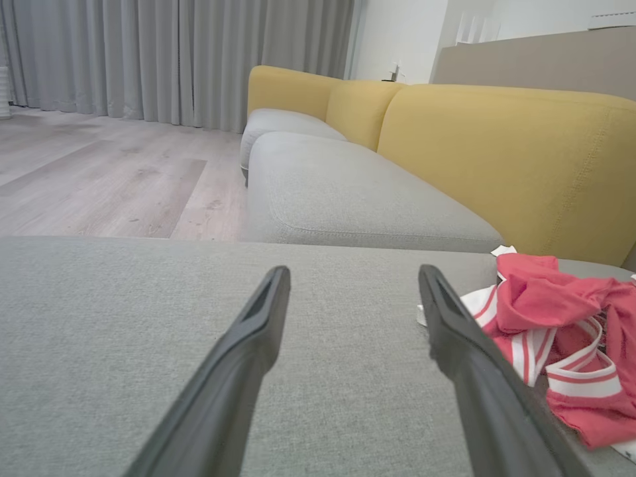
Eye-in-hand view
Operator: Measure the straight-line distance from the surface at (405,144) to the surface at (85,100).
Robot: roughly 324 centimeters
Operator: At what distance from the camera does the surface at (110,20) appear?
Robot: roughly 299 centimeters
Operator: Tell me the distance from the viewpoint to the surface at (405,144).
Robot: roughly 135 centimeters
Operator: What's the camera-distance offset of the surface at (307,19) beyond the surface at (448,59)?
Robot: roughly 161 centimeters
